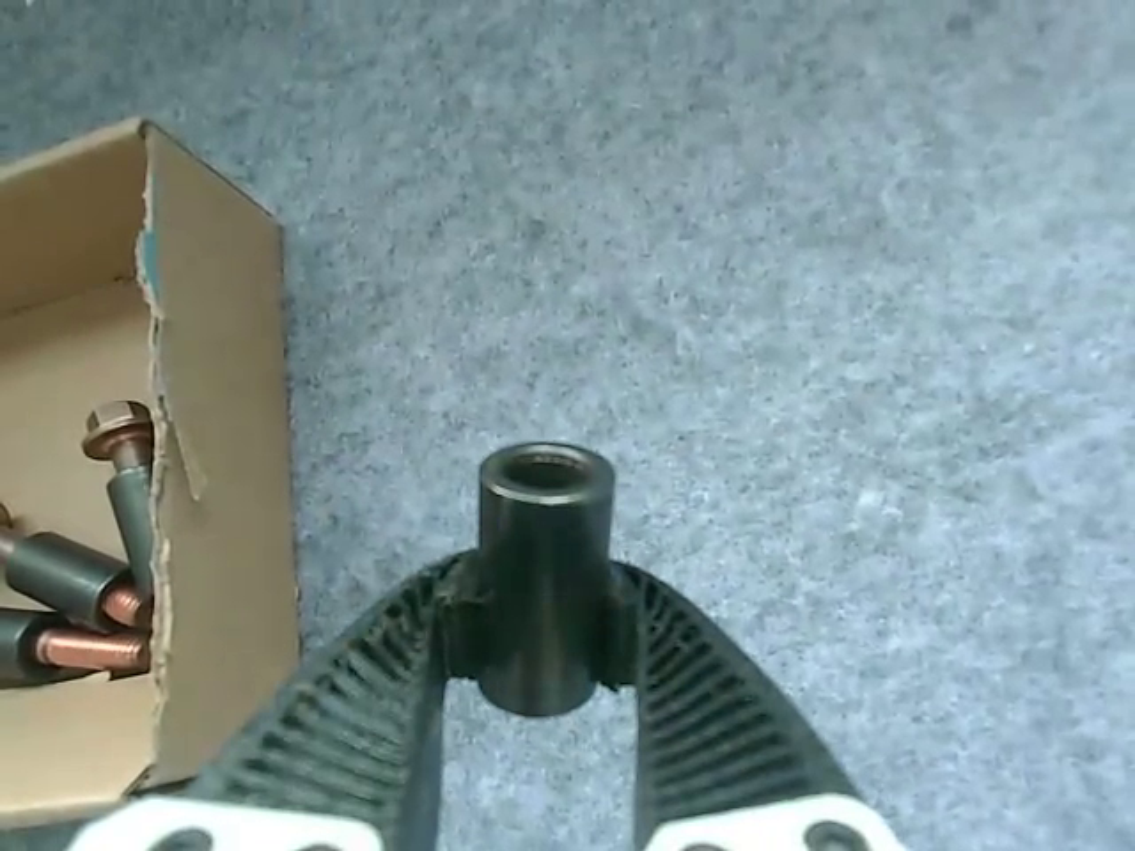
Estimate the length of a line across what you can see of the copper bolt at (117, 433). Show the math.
Real size ≈ 1.8 cm
Edges: (117, 401), (117, 468)
Apparent size = 468 - 401 = 67 px
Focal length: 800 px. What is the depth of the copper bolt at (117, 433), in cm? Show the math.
Distance = focal length * real size / apparent size = 800 * 1.8 / 67 = 21.5 cm
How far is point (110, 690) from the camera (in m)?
0.198
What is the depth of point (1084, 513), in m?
0.160
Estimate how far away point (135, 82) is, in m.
0.272
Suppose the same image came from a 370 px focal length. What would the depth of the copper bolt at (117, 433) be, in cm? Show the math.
Distance = focal length * real size / apparent size = 370 * 1.8 / 67 = 9.9 cm
